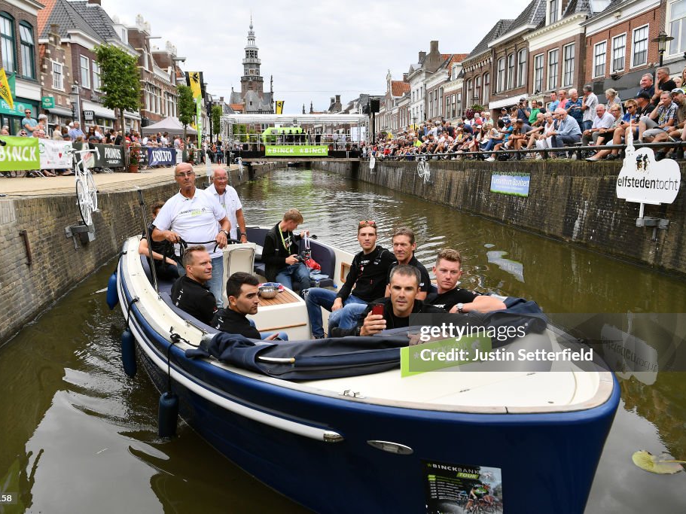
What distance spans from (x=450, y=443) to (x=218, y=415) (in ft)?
5.48

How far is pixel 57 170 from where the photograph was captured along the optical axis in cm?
1712

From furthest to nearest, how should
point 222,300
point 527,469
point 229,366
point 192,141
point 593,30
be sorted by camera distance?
point 192,141
point 593,30
point 222,300
point 229,366
point 527,469

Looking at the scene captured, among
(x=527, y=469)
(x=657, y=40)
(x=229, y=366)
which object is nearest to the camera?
(x=527, y=469)

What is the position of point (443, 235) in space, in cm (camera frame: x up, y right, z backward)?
(53, 242, -1434)

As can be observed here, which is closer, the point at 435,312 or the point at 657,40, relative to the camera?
the point at 435,312

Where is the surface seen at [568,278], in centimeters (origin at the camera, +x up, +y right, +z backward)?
(-34, 365, -961)

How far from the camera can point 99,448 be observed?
4393 mm

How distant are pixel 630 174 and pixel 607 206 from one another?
1.01 m

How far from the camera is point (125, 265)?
6533 mm

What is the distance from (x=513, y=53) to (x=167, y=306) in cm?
3377

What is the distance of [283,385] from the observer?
10.2 feet

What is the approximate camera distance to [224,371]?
3.43 metres

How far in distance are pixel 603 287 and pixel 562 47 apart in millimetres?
23649

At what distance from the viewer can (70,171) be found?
17265 mm

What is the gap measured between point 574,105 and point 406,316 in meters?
11.8

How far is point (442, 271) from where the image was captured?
409 centimetres

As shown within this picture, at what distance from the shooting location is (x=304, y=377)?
126 inches

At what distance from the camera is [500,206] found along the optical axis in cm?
1684

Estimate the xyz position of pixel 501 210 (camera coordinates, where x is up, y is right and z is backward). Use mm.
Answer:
(1313, 4465, -16714)

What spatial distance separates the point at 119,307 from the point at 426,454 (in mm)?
6385

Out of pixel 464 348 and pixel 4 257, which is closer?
pixel 464 348
